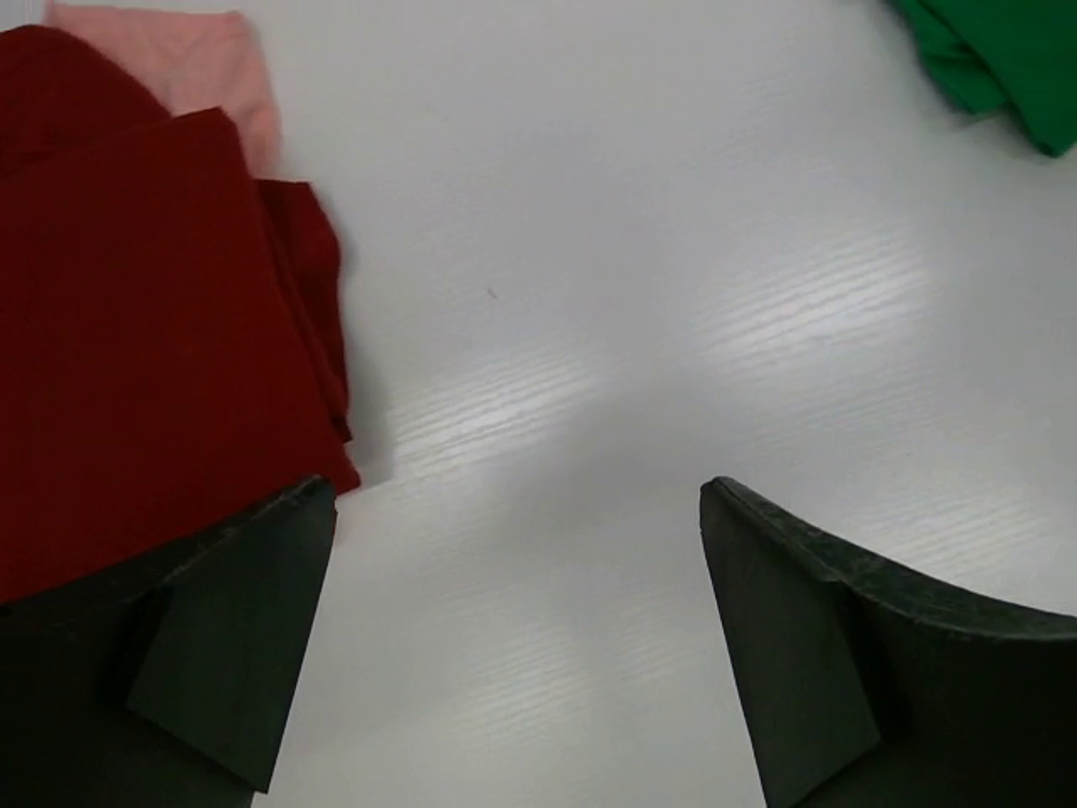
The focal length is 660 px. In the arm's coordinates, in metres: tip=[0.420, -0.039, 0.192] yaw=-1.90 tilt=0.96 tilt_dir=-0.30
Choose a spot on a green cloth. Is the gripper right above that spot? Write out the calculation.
Green cloth: pixel (997, 54)
Going straight down, the gripper lands at: (546, 472)
Gap right in the image ≈ 0.209 m
Gap up in the image ≈ 0.189 m
Image right, in the arm's axes = (cos(yaw), sin(yaw)) = (cos(-1.90), sin(-1.90)) = (-0.323, -0.946)
Image up, in the arm's axes = (-sin(yaw), cos(yaw)) = (0.946, -0.323)
Move = gap right × image right + gap up × image up = 0.209 × (-0.323, -0.946) + 0.189 × (0.946, -0.323) = (0.111, -0.259) m
Target = tip + move = (0.420, -0.039) + (0.111, -0.259) = (0.531, -0.298) m
Distance to move = √(0.111² + (-0.259)²) = 0.282 m
Lined up (within 0.02 m)? 0.282 ≥ 0.02, so no
